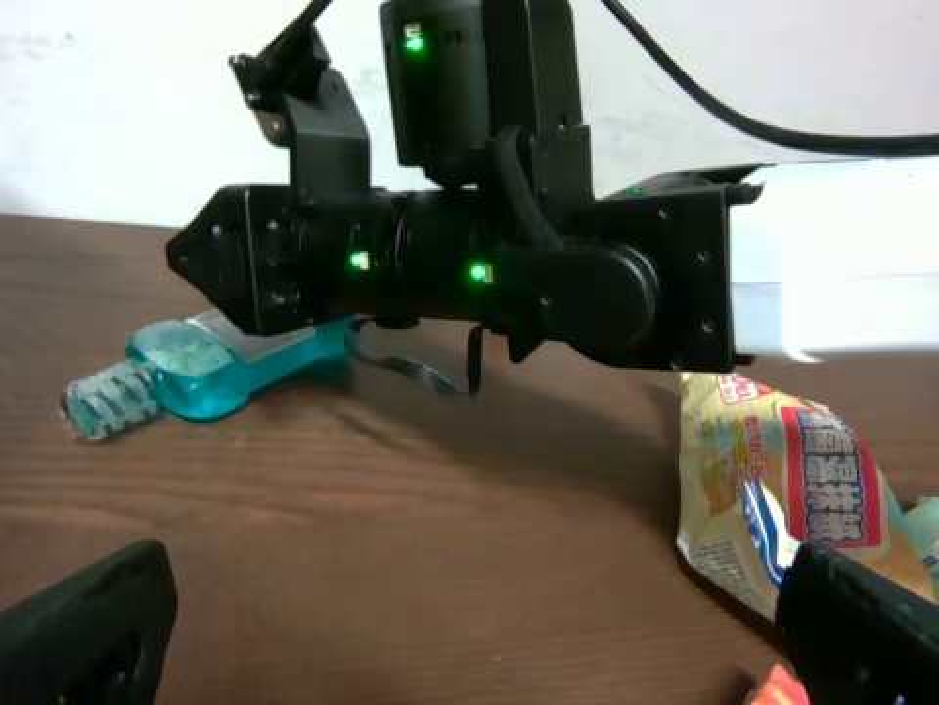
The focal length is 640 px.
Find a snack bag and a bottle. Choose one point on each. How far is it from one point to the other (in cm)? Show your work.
Snack bag: pixel (767, 437), depth ≈ 34.6 cm
Bottle: pixel (198, 365), depth ≈ 35.1 cm
Difference across the image ≈ 31.6 cm
Depth difference = 35.1 - 34.6 = 0.5 cm
Distance = √(difference across the image² + depth difference²) = √(31.6² + 0.5²) = 31.6 cm
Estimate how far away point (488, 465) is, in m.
0.378
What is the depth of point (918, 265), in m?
0.176
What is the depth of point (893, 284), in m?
0.180
